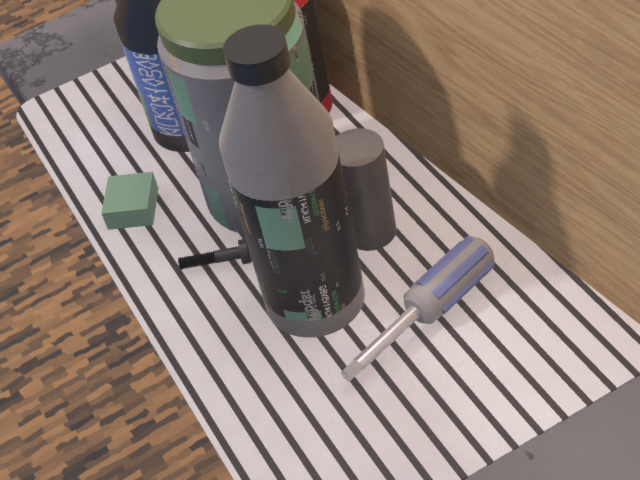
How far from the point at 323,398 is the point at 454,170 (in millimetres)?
178

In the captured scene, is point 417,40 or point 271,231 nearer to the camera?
point 271,231

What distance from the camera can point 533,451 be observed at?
0.584 meters

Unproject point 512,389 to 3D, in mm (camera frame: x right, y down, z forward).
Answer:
(102, 79, 610)

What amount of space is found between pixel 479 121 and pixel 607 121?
0.377 feet

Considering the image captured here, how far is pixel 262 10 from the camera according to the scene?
0.620 metres

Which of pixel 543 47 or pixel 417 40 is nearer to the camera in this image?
pixel 543 47

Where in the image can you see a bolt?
[217, 256]

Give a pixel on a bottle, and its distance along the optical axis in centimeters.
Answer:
(289, 189), 56.9 centimeters

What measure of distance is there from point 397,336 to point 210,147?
0.153m

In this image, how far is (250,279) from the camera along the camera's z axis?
0.692 metres

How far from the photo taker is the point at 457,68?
0.645m

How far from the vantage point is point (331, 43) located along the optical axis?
30.24 inches

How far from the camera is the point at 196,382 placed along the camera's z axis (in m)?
0.645

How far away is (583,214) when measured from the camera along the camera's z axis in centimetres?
61.5

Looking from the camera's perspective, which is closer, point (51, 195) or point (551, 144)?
point (551, 144)

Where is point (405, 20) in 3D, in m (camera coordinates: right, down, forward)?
(0.049, -0.127, 0.666)

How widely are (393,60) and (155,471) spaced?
34.50 inches

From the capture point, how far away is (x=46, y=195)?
182.9 centimetres
